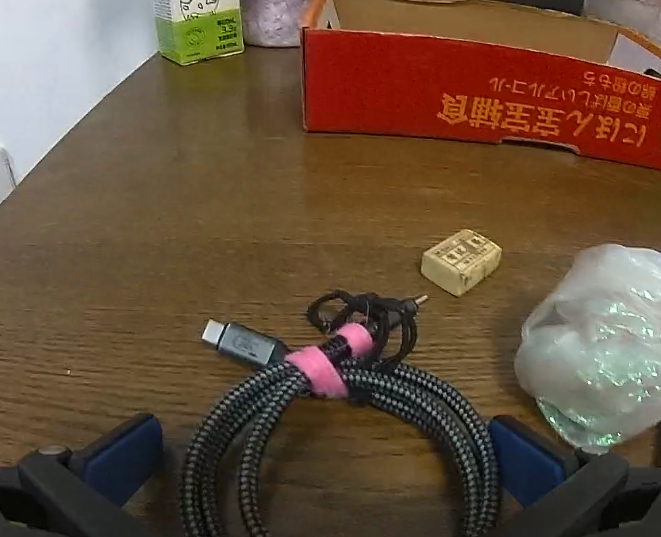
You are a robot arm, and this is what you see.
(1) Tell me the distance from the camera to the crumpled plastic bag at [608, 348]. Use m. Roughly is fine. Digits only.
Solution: 0.13
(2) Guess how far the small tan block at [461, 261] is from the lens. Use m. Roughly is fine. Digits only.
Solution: 0.20
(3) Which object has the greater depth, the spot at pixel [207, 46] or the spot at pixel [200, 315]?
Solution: spot at pixel [207, 46]
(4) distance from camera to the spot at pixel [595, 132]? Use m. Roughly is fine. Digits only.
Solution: 0.30
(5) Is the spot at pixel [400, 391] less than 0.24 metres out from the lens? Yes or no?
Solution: yes
